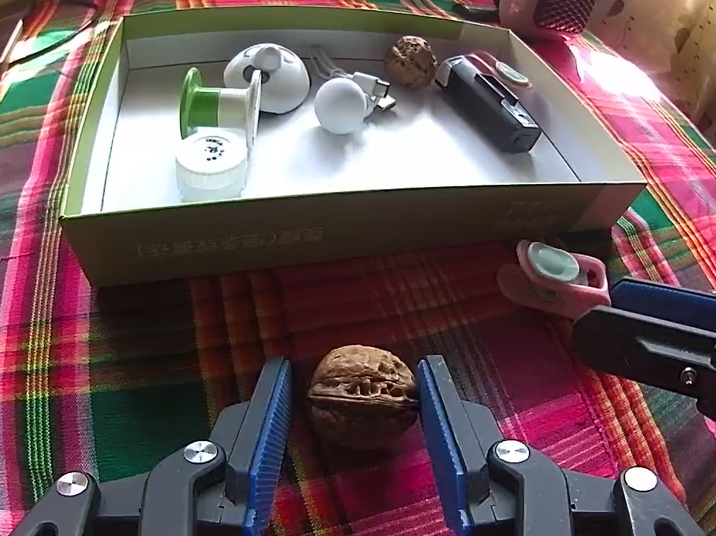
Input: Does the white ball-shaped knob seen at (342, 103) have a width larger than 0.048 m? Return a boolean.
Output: false
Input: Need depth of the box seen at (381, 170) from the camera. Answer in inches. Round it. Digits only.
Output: 7
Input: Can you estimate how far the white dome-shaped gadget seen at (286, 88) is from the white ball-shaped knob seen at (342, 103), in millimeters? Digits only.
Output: 29
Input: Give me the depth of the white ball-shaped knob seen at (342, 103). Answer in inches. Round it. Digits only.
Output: 7
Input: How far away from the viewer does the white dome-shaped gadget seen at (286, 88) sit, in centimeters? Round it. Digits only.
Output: 19
